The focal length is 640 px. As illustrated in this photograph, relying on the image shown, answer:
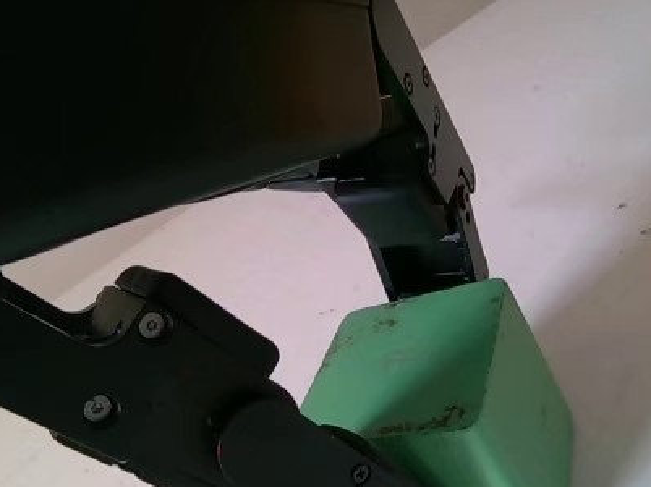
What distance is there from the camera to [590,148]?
0.280 metres

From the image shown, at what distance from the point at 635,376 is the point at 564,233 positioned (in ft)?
0.255

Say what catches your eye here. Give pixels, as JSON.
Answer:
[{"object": "block", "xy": [475, 411]}]

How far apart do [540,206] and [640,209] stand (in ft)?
0.140

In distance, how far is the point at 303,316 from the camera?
0.303m

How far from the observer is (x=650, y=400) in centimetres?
17.1

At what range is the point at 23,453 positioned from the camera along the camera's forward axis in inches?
13.08

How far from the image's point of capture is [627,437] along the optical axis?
0.165m

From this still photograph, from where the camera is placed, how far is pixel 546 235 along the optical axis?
0.250 m

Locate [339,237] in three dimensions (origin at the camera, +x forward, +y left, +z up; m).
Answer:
(0.349, -0.008, 0.003)

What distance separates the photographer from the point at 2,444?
0.359 m

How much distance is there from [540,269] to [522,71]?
0.191m

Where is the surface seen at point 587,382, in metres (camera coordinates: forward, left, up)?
(0.185, -0.077, -0.041)

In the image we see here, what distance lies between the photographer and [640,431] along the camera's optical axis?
0.165m
